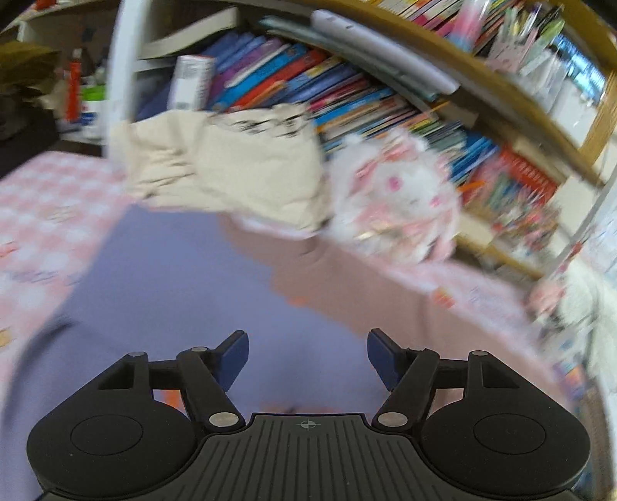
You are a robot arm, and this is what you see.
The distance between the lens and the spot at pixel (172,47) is 0.306 meters.
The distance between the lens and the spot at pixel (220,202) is 0.362 meters.
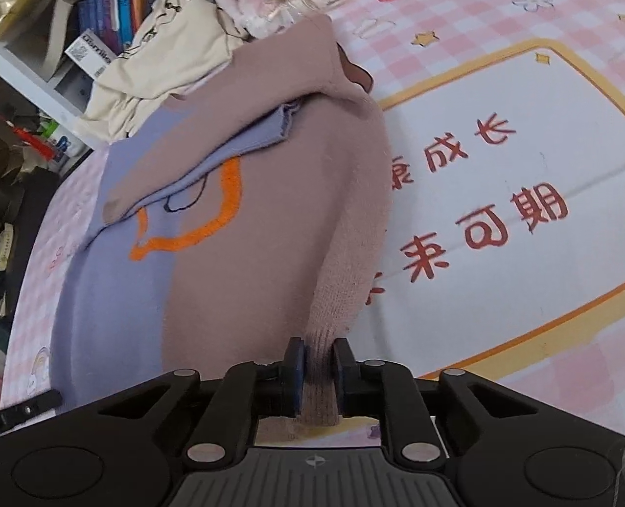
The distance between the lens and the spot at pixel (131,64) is 0.485 meters.
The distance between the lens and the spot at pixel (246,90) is 0.336 meters.
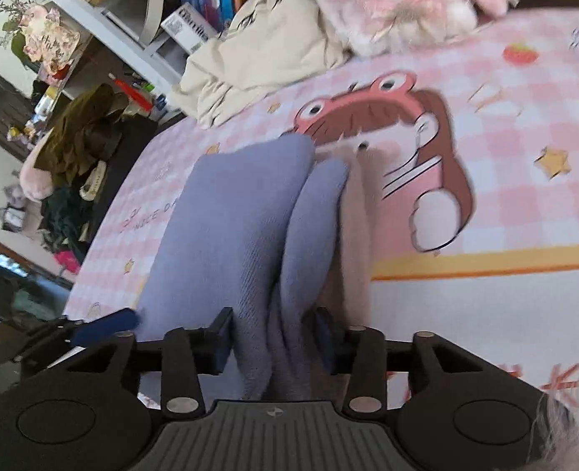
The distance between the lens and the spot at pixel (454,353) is 0.074 meters.
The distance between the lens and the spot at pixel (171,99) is 0.505 meters.
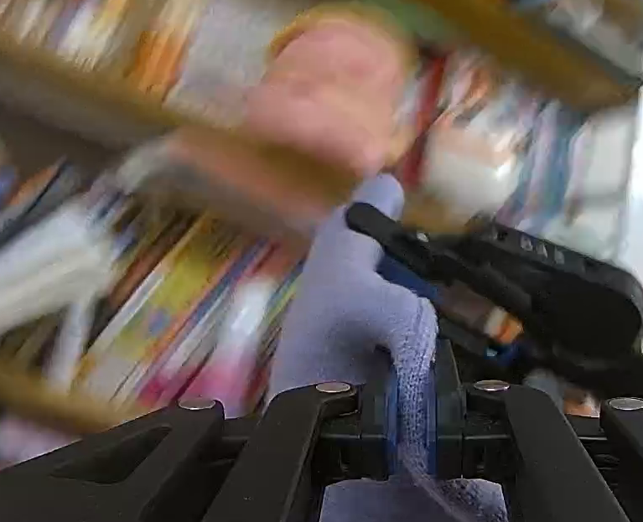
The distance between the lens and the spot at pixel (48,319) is 0.595 meters.
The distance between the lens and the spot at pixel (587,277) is 0.247 meters.
